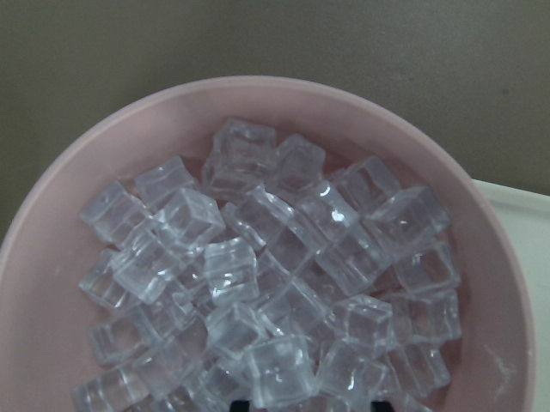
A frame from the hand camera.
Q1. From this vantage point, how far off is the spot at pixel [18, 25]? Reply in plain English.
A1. The estimated depth of the spot at pixel [18, 25] from the camera is 10.1 in.

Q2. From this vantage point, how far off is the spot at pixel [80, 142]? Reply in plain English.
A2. The estimated depth of the spot at pixel [80, 142] from the camera is 5.7 in.

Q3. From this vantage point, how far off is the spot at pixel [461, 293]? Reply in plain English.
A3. The estimated depth of the spot at pixel [461, 293] from the camera is 6.6 in.

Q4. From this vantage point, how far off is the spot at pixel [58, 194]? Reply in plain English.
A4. The estimated depth of the spot at pixel [58, 194] from the camera is 6.0 in.

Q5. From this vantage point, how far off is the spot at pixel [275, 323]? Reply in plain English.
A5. The estimated depth of the spot at pixel [275, 323] from the camera is 7.0 in.

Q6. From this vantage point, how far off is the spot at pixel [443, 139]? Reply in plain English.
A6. The estimated depth of the spot at pixel [443, 139] from the camera is 9.3 in.

